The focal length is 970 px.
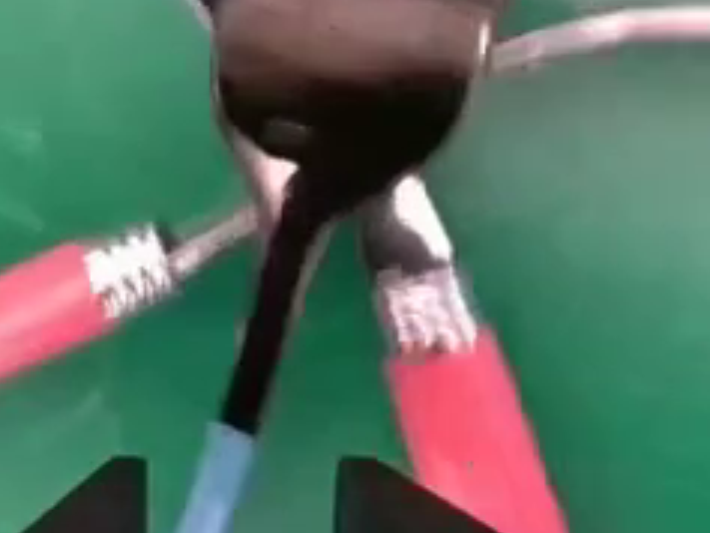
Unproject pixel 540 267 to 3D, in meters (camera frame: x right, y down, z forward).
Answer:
(0.022, 0.000, 0.126)

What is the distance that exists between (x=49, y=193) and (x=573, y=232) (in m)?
0.064

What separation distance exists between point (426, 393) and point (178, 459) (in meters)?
0.034

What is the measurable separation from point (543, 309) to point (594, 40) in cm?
3.2

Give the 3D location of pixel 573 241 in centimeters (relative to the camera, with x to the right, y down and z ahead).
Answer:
(2.5, -0.3, 12.6)

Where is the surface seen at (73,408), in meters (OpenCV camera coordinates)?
(-0.037, 0.019, 0.124)

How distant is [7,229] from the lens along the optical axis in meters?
0.119

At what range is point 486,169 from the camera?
0.405 ft

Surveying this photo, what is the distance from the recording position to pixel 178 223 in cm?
12.1

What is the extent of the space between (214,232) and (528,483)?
1.85 inches

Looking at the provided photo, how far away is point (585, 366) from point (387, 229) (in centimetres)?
3.3

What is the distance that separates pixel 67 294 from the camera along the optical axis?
0.107 m

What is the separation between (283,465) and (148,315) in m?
0.026

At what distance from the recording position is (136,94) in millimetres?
118

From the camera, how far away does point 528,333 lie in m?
0.127

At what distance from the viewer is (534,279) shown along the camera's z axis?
0.414 ft

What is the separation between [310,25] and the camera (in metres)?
0.099

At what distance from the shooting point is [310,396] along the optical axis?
12.5 cm
